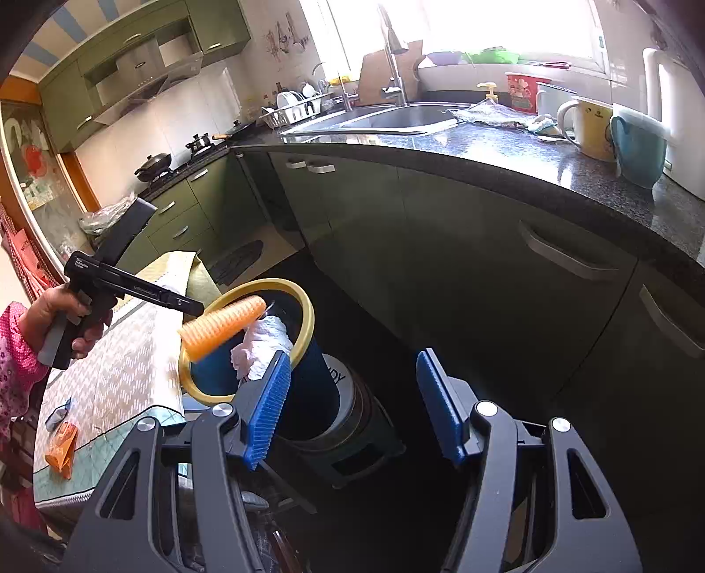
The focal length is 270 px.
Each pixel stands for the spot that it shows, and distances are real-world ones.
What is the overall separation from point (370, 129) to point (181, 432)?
638mm

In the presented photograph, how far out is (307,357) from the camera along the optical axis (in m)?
0.36

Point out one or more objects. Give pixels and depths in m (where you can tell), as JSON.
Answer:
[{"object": "blue container", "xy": [639, 150]}, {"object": "dark speckled worktop", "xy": [506, 145], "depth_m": 0.321}, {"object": "orange wrapper", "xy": [61, 449]}, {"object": "yellow mug", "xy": [592, 128]}, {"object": "steel sink", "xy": [396, 115], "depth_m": 0.796}]

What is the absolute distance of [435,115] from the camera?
2.327ft

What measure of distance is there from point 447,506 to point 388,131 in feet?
3.26

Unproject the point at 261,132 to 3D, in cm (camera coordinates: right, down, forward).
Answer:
(-58.2, -102.2, 149.1)

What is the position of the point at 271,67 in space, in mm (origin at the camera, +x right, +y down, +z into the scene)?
(-587, -1653, 1459)

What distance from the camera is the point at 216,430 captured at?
2.46 inches

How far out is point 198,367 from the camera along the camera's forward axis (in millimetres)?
369

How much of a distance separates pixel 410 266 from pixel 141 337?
0.57m

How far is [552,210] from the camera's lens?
232mm

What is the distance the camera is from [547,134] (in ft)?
1.08

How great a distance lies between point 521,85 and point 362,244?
2.085ft

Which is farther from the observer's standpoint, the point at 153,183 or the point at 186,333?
the point at 153,183

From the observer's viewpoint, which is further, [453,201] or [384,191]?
[384,191]

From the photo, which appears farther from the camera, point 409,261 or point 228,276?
point 228,276

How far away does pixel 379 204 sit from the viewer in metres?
0.56

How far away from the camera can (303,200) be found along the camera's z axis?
0.99 m
